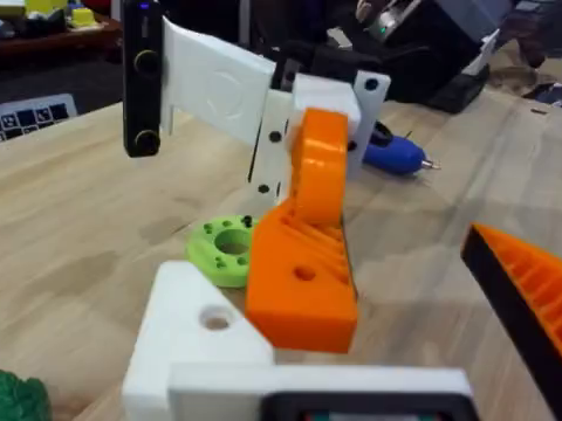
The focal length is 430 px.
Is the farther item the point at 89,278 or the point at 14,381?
the point at 89,278

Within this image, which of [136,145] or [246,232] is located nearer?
[136,145]

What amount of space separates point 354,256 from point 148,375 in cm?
33.5

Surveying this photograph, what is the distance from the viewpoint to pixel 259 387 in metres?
0.114

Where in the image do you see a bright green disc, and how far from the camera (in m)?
(227, 248), 0.424 m

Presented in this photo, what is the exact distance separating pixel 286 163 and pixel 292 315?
141 mm

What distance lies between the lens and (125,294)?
1.217 feet

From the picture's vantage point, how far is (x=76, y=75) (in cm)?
332.5

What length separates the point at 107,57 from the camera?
145.97 inches

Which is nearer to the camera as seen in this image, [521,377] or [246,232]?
[521,377]

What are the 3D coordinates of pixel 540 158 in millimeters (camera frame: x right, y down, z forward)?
(387, -78, 649)

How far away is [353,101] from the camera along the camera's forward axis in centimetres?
21.1

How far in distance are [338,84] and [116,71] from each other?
11.938 ft

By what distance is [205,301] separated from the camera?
5.48 inches

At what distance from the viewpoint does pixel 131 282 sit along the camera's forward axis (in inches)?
15.03

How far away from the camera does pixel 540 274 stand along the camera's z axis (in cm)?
17.1

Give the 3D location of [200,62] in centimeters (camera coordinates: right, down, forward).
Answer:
(-5.5, -10.2, 29.3)

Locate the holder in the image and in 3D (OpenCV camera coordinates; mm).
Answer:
(197, 333), at (-26, 38, 130)

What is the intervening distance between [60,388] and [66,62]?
3883mm
